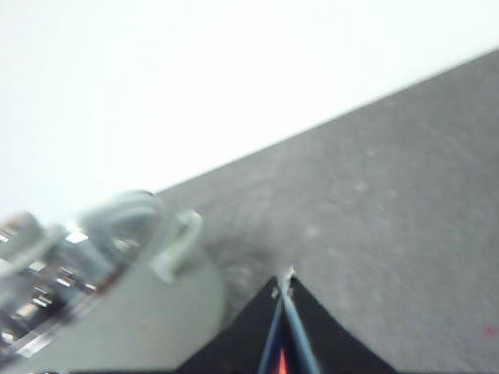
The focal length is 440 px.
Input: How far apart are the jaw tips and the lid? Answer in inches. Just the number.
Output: 13.8
